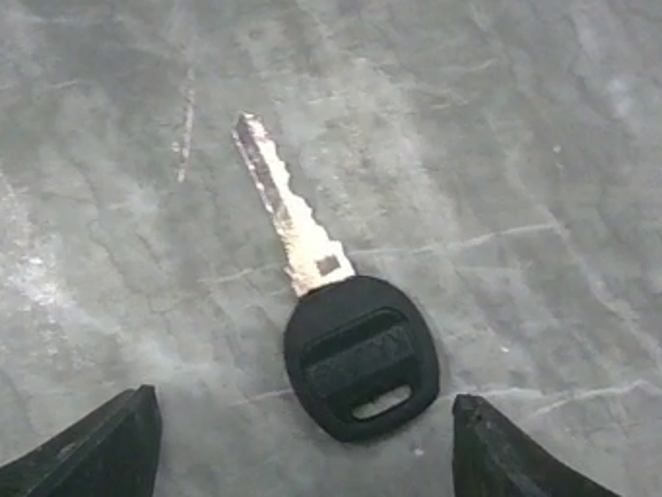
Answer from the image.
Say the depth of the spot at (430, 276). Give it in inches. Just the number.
6.2

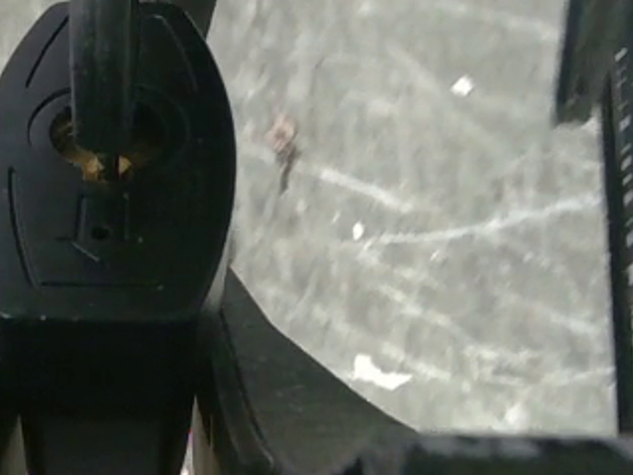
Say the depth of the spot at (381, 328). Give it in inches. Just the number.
20.3

